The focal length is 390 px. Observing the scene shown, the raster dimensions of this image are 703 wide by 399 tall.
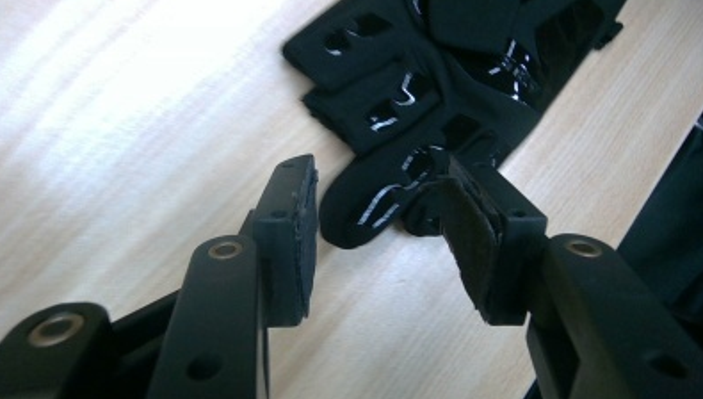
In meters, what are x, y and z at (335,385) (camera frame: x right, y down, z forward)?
(-0.006, 0.071, 0.147)

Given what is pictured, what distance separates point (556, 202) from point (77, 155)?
7.79 inches

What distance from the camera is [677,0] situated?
0.212 metres

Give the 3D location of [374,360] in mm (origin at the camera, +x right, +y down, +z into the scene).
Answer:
(9, 63, 152)

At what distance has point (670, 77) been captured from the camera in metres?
0.204

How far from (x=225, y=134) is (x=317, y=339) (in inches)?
3.39

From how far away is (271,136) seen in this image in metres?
0.153

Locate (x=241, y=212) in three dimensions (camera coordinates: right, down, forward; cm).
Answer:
(-4.2, 0.5, 14.7)

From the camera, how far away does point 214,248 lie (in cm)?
7.6

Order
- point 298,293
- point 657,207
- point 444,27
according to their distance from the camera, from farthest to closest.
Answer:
point 657,207
point 444,27
point 298,293

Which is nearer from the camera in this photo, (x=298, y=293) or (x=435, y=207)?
(x=298, y=293)

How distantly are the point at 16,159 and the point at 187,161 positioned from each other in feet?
0.181

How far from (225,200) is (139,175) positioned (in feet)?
0.103

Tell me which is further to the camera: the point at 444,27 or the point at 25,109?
the point at 444,27

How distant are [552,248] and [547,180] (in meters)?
0.119

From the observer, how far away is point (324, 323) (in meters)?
0.149

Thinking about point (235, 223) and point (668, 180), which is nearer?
point (235, 223)

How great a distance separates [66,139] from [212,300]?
114 millimetres

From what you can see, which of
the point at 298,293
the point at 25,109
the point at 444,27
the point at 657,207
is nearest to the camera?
the point at 298,293

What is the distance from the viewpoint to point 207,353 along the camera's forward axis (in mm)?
53

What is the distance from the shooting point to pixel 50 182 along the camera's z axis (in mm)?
134

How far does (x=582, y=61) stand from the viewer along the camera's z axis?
0.630ft

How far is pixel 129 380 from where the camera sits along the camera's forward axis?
6.4 cm
